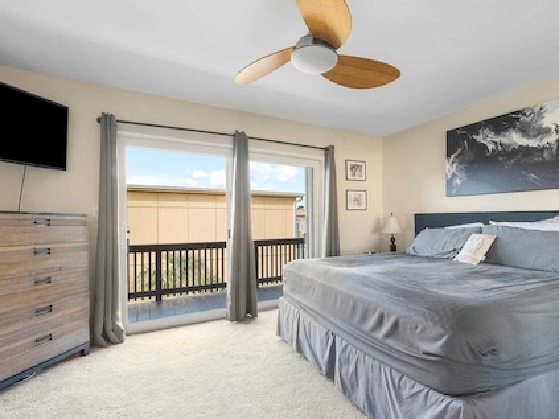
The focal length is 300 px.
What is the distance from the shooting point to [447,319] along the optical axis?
1.22 metres

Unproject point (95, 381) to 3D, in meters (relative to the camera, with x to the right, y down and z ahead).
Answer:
(-1.32, 1.27, 2.33)

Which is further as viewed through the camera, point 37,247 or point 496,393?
point 37,247

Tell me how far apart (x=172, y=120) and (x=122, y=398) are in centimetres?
266

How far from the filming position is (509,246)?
2384mm

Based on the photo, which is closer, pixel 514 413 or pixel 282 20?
pixel 514 413

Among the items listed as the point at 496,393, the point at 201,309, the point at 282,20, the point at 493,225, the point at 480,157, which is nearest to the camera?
the point at 496,393

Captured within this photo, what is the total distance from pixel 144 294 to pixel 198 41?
3.47 m

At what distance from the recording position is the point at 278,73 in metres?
2.81

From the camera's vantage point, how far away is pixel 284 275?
2.86 m

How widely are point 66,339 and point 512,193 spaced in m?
4.35

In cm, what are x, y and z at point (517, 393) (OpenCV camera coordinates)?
(108, 83, 119)

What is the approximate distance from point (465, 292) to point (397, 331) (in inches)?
17.6

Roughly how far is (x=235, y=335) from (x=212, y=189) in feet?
9.02

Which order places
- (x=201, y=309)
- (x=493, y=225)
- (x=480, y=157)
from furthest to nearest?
1. (x=201, y=309)
2. (x=480, y=157)
3. (x=493, y=225)

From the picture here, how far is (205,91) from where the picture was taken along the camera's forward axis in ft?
10.9

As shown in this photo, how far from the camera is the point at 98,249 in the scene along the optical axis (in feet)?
10.0

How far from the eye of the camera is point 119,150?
3.34 meters

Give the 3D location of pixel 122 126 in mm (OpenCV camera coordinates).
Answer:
(-1551, -830, 3315)

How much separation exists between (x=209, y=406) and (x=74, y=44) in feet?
9.15

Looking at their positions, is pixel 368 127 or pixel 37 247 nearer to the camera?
pixel 37 247

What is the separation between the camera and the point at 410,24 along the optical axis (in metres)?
2.03

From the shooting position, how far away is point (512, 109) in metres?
2.92
